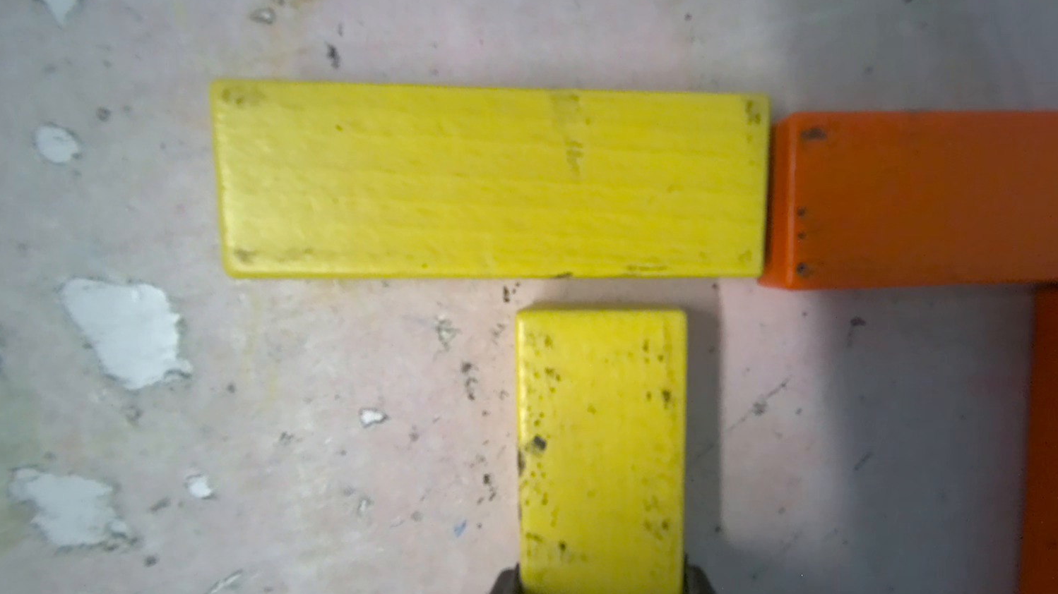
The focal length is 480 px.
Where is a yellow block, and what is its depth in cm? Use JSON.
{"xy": [373, 180], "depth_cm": 7.9}
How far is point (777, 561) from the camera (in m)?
0.107
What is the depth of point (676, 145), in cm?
8.1
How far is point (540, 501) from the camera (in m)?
0.084
